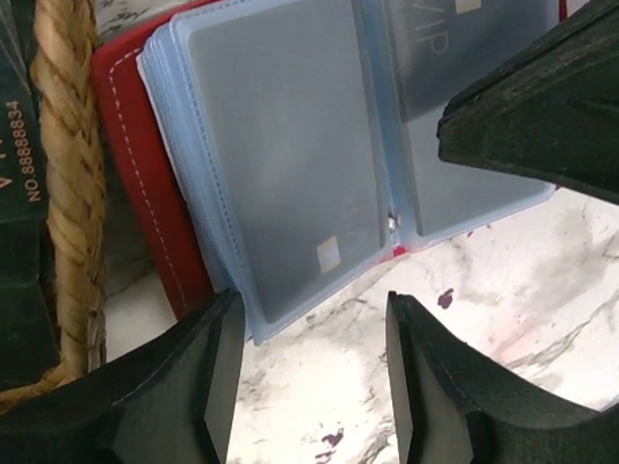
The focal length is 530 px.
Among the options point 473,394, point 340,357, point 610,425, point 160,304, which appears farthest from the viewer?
point 340,357

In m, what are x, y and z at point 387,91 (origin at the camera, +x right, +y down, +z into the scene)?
(0.023, -0.042, 0.158)

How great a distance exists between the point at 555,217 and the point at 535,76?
12.2 centimetres

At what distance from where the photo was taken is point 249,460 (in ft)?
0.723

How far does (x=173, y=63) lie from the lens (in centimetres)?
11.8

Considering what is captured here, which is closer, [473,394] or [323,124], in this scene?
[473,394]

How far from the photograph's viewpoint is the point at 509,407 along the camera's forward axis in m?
0.069

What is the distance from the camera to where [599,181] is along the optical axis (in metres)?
0.130

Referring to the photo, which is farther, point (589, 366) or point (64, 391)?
point (589, 366)

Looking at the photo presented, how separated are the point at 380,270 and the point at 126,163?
11.0cm

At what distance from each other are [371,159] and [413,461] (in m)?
0.092

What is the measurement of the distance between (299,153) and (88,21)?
6.2 centimetres

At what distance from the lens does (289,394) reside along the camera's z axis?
0.699 feet

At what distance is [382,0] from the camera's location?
0.476 ft

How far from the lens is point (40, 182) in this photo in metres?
0.136

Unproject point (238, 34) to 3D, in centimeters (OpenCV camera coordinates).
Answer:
(-1.7, -4.6, 12.6)

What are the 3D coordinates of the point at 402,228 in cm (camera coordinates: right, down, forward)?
(3.3, -0.1, 18.4)

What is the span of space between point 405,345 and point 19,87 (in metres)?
0.106

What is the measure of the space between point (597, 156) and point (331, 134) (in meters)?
0.070

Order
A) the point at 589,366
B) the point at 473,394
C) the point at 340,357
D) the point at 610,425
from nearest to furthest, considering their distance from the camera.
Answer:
the point at 610,425 < the point at 473,394 < the point at 340,357 < the point at 589,366

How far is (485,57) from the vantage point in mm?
163

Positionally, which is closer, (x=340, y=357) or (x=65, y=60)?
(x=65, y=60)

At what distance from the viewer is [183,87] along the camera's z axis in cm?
12.1
